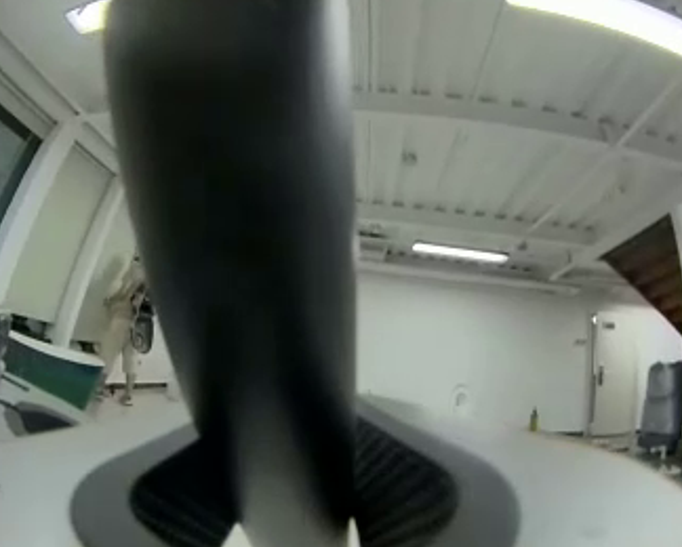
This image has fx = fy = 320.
**Which has the larger depth value, the spot at [529, 230] or the spot at [533, 59]?**
The spot at [529, 230]

**please estimate depth for the spot at [371, 331]
Measure in feet. No need to be exact.**
17 feet

**Is the spot at [529, 388] farther from the camera than the spot at [38, 318], or is it the other way around?**
The spot at [529, 388]

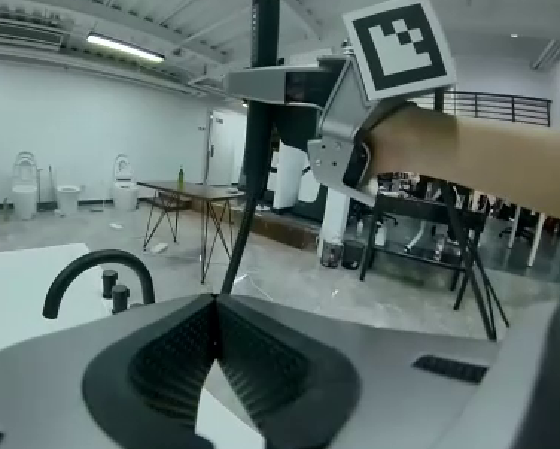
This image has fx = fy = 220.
**Which has the larger depth value, the spot at [152, 96] or the spot at [6, 146]?**
The spot at [152, 96]

**please estimate depth for the spot at [289, 30]
Measure in feet. No need to be exact.**
8 feet

**Is the spot at [242, 269] farther from the camera than the spot at [198, 67], or is it the other way around?**
The spot at [198, 67]

